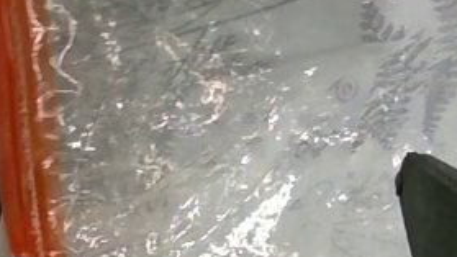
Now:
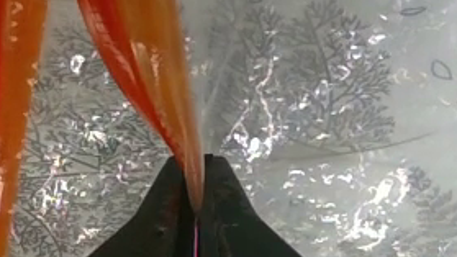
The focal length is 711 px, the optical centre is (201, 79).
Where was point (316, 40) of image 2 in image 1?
out of view
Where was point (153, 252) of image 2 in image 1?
on the gripper
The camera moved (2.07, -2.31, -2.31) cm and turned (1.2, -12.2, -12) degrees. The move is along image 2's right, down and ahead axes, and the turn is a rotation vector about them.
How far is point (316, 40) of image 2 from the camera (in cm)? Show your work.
Same point in image 1: out of view, so can't triangulate
Depth ≈ 13.9 cm
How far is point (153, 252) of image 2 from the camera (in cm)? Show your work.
Same point in image 1: it moves with the camera, so can't triangulate
Depth ≈ 9.0 cm
